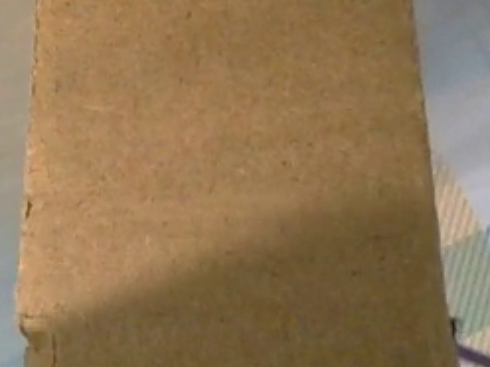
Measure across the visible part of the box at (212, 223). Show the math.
Real span ≈ 4.0 cm
Edges: (25, 227), (436, 220)
Span in pixels = √((436 − 25)² + (227 − 220)²) = 411 px
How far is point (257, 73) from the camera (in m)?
0.080
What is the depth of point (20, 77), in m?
0.138
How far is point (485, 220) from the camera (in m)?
0.800
